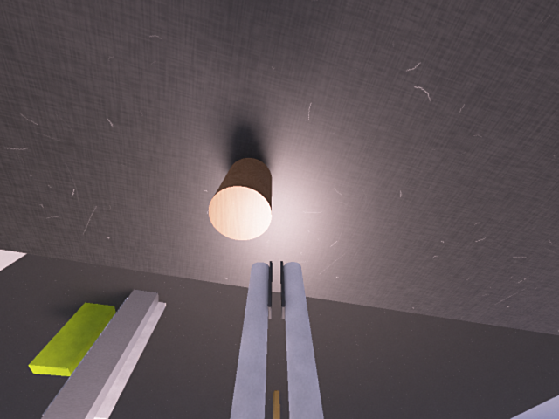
**Question:** How far away from the viewer does the cylinder located at x=243, y=201 sit in inches?
**Answer:** The depth is 7.0 in.

**Question:** Is the surface at x=231, y=99 further away from the camera than the surface at x=106, y=268? (Y/N)
**Answer:** N

**Question:** Distance of the surface at x=79, y=76 from the lens in inches?
**Answer:** Around 8.0 in.

**Question:** Taking depth into account, what's the distance between the surface at x=231, y=99 and the cylinder located at x=243, y=201 in inches?
**Answer:** ~4.6 in

**Question:** Is the surface at x=266, y=376 in front of the surface at x=153, y=216, as seen from the camera? (Y/N)
**Answer:** N

**Question:** Is the surface at x=419, y=85 nearer to the camera than the surface at x=534, y=143, or the other way round?
**Answer:** Should be the surface at x=419, y=85.

